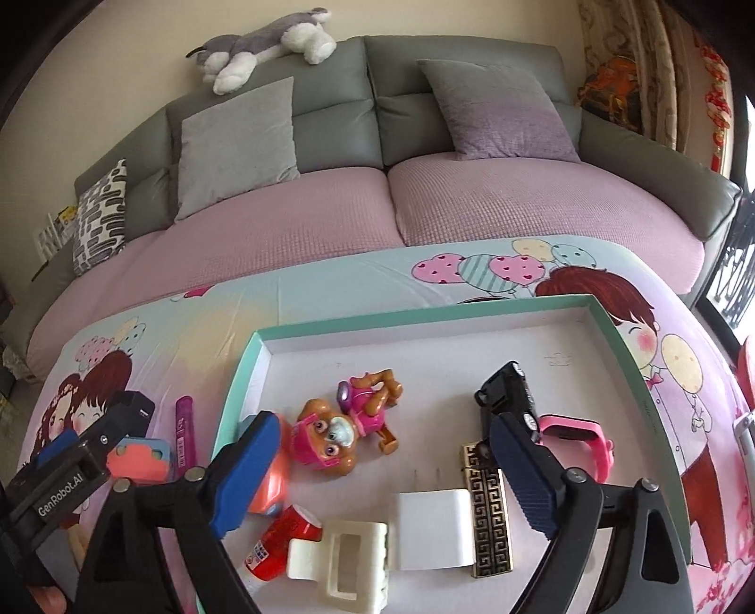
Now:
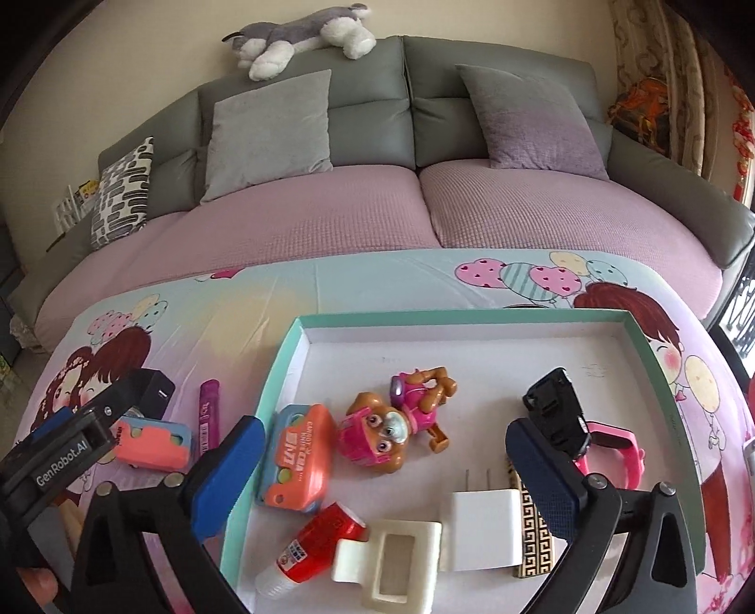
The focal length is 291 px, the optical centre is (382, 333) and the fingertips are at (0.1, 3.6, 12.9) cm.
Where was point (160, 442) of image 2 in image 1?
[142, 458]
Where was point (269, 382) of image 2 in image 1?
[230, 395]
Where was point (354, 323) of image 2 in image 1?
[308, 332]
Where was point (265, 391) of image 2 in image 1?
[227, 404]
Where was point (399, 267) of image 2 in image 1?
[357, 271]
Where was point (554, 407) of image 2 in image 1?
[503, 403]
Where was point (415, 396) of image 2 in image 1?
[361, 400]
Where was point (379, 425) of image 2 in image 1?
[324, 430]
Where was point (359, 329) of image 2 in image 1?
[314, 338]
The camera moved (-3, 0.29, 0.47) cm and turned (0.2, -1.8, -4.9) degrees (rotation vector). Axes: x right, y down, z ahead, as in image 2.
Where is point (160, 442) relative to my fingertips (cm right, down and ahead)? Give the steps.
In image 1: (142, 458)
Lens distortion: too large to triangulate
Depth by eye ≈ 15.9 cm
Right of the camera ≈ -16.7 cm
Down from the camera ≈ 8.1 cm
Offset = (right, down, depth) - fingertips = (-16.7, 8.1, 15.9) - (0.1, 3.6, 12.9) = (-16.8, 4.5, 3.0) cm
Between the fingers? no
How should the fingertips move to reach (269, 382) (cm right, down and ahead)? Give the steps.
In image 1: (230, 395)
Lens distortion: too large to triangulate
Depth by eye ≈ 18.5 cm
Right of the camera ≈ -7.7 cm
Down from the camera ≈ 3.3 cm
Offset = (right, down, depth) - fingertips = (-7.7, 3.3, 18.5) - (0.1, 3.6, 12.9) = (-7.8, -0.3, 5.6) cm
Between the fingers? no
